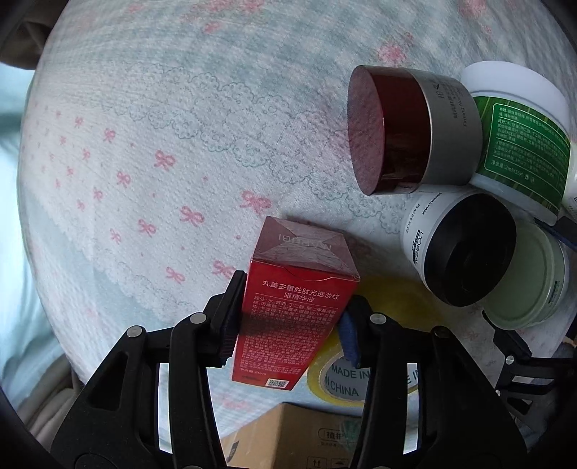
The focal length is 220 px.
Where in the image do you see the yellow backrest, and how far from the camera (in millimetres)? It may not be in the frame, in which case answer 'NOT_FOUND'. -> NOT_FOUND
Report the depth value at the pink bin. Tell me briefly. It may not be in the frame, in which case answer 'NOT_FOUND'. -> NOT_FOUND
At which pixel can you see the red carton, and how far away, in millimetres? It may not be in the frame, in which case answer 'NOT_FOUND'. -> (296, 310), 78 mm
